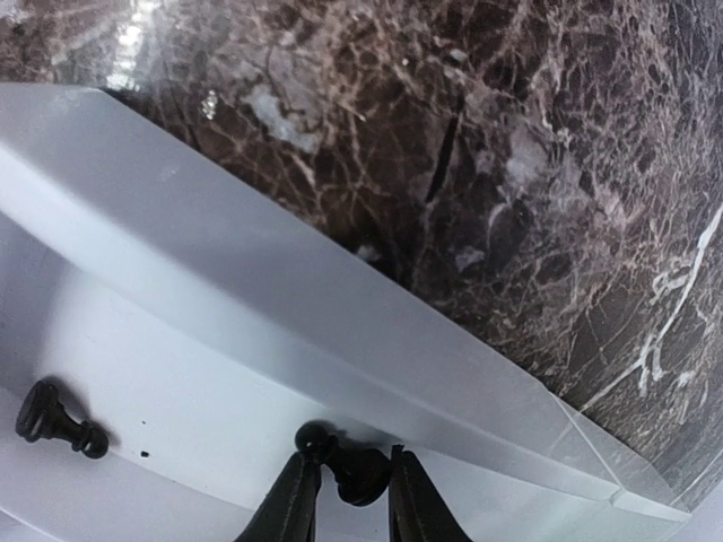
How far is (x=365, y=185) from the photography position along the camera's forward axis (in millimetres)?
70

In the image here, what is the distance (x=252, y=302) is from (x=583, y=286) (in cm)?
8.8

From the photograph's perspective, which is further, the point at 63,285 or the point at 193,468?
the point at 193,468

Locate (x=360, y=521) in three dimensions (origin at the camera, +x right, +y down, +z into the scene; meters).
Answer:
(0.003, 0.082, 0.109)

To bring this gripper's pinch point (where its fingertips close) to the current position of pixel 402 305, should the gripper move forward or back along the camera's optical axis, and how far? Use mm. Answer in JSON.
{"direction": "back", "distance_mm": 27}

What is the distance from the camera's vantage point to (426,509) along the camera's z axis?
65 millimetres

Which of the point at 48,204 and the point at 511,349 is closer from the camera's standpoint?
the point at 48,204

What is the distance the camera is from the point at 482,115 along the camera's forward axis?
0.222 ft

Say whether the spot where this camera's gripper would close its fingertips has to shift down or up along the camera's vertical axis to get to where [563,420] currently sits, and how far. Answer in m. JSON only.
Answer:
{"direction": "up", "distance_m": 0.017}

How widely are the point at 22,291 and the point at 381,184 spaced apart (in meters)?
0.078

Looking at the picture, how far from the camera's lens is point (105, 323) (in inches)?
2.72

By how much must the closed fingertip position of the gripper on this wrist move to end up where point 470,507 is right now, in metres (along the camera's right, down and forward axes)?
(0.043, 0.033, 0.024)

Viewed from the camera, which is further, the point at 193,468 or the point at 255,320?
the point at 193,468

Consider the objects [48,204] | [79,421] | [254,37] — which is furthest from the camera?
[79,421]

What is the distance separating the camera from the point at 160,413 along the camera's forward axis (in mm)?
80

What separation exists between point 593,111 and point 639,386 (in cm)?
10.6

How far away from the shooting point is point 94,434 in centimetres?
7.6

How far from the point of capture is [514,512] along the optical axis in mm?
126

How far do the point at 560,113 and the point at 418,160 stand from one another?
1.35 inches

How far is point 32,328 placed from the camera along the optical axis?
2.57 inches

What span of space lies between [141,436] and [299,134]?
0.265 ft

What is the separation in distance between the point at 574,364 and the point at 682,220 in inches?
2.20

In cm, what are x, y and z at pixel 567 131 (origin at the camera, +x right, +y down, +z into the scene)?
(4.7, -3.0, 7.1)

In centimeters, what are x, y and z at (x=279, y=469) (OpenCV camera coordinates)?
(-1.9, 5.2, 9.2)

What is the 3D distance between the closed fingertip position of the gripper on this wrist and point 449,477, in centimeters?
3.5

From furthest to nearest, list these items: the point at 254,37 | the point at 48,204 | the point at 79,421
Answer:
1. the point at 79,421
2. the point at 254,37
3. the point at 48,204

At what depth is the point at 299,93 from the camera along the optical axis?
0.203 feet
